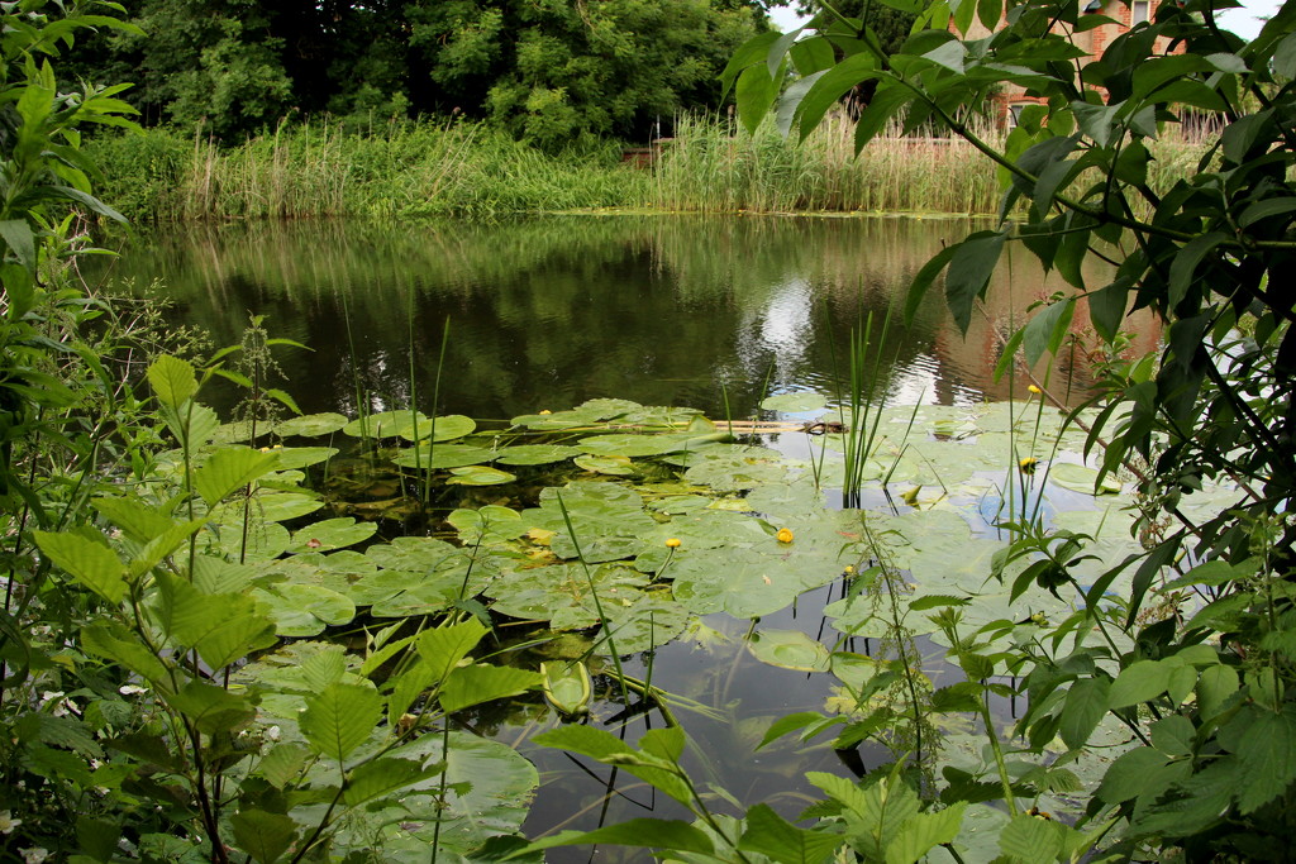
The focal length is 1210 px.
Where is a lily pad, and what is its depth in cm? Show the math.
Location: (465, 805)
Edge pixels: (339, 849), (534, 765)
Apparent span = √((534 − 339)² + (849 − 765)²) = 212 px
Actual span ≈ 25.0 cm
Distance = focal length × actual span ÷ apparent span = 1210 × 25.0 ÷ 212 = 142.7 cm
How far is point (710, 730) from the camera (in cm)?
158.8
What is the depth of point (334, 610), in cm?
175.5
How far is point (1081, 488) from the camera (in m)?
2.121
